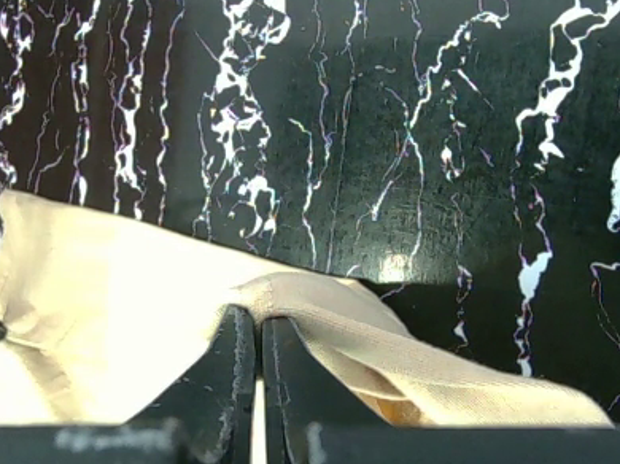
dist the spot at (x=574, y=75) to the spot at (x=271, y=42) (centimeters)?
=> About 19.7 cm.
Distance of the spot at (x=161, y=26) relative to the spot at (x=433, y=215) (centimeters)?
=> About 26.3 cm.
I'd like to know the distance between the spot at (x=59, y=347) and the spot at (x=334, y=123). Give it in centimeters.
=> About 31.9 cm.
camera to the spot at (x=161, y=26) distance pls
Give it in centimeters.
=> About 48.0 cm.
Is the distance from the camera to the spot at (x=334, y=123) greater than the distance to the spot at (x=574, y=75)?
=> Yep.
